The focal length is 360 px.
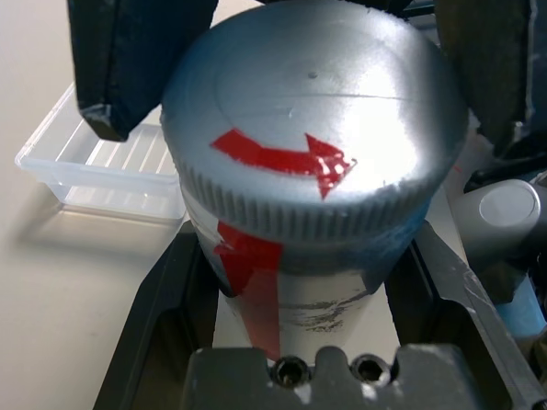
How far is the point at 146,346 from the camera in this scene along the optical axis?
7.0cm

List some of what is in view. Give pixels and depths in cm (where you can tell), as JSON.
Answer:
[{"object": "silver-grey bottle", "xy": [303, 291], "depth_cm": 7.5}, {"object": "clear plastic box", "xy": [97, 162]}]

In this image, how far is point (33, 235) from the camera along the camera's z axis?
0.233 meters

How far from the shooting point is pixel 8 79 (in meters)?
0.328

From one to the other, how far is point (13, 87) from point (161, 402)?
35.8 centimetres

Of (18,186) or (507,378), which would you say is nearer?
(507,378)

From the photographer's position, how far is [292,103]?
6.3 centimetres

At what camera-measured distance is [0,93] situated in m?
0.316

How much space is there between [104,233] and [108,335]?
69mm

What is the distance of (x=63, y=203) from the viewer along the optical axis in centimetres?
24.8

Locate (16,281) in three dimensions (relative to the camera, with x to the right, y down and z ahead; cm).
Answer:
(-15.3, 4.6, 21.3)

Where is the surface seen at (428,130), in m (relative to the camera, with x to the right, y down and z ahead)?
(0.026, -0.012, 0.060)

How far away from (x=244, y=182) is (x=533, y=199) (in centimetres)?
38.9

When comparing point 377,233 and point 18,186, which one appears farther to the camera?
point 18,186

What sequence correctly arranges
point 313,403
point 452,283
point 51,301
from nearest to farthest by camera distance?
point 313,403 < point 452,283 < point 51,301

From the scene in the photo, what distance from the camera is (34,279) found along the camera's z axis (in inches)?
8.50

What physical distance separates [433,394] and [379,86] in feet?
0.170

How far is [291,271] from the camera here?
68mm
